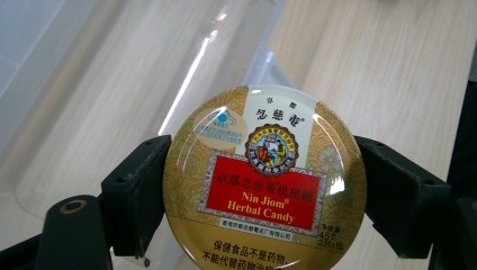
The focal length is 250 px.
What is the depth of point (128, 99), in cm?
25.4
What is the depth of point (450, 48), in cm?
26.6
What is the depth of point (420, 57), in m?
0.264
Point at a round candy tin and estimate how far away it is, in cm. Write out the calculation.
Pixel: (266, 177)
Endpoints: (164, 177), (365, 177)
Apparent span = 365 − 164 = 201 px
True span ≈ 6.4 cm
Depth = focal length × true span / apparent span = 250 × 6.4 / 201 = 8.0 cm
